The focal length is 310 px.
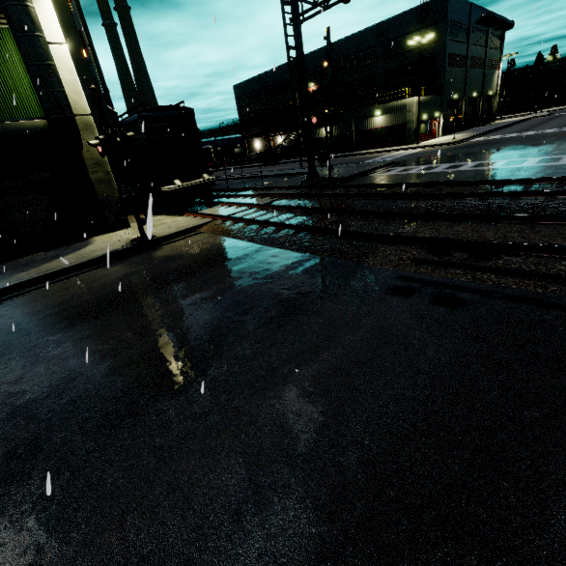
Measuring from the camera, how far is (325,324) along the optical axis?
201 inches

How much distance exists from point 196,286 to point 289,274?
227cm

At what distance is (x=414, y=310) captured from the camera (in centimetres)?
509

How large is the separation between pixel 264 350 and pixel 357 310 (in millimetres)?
1783

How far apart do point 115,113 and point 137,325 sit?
7.79 m

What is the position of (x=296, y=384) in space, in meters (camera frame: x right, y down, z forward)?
(0.16, 1.29, 3.93)

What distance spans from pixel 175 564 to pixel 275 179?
98.8 ft

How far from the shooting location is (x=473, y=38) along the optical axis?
43.4 m

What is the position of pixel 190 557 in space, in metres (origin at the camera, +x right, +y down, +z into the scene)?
(-0.72, 2.13, 2.39)

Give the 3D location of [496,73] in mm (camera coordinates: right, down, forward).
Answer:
(35727, -35005, 52669)

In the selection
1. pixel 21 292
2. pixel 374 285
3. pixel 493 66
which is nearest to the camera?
pixel 374 285

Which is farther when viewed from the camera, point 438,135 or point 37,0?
point 438,135

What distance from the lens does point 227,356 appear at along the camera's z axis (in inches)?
184

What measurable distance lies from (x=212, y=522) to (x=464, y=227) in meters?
8.26

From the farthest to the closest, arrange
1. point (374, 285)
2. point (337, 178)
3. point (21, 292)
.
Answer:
point (337, 178), point (21, 292), point (374, 285)

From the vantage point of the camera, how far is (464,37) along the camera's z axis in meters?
41.1

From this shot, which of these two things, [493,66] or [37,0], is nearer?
[37,0]

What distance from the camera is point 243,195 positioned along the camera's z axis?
1809 cm

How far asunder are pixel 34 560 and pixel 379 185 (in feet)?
49.5

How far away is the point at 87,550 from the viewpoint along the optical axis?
8.29 ft

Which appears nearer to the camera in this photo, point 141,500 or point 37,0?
point 141,500

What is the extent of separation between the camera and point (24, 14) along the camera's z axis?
10073mm

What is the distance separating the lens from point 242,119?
198 ft
